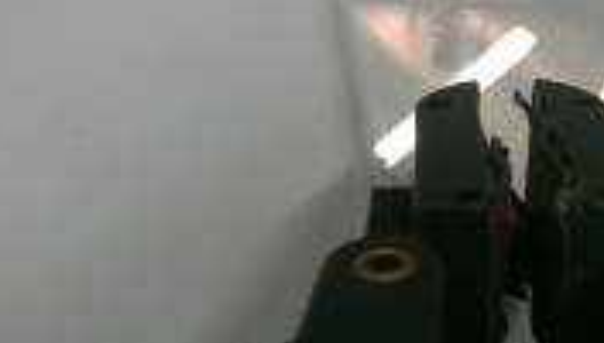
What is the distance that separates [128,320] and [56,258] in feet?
0.052

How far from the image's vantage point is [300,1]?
143 millimetres

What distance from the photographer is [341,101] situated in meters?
0.132

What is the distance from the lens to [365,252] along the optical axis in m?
0.075

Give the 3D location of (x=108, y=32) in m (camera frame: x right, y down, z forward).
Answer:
(-0.035, -0.026, 0.143)

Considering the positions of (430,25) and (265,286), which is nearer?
(265,286)

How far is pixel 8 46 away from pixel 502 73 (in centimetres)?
8.9

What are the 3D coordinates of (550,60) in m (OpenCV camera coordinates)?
(0.044, -0.020, 0.125)

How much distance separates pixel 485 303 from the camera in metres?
0.078

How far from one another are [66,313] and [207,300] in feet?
0.067

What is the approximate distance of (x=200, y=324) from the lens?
116 mm

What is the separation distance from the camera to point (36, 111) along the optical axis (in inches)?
5.39

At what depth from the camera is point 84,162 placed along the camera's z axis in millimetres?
131

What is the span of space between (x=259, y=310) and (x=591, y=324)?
0.055m

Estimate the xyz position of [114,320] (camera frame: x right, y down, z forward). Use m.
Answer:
(-0.027, 0.022, 0.118)

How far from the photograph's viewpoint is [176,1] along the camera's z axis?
0.146 m

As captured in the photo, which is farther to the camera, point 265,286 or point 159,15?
point 159,15

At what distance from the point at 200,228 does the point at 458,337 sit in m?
0.056

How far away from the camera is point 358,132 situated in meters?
0.124
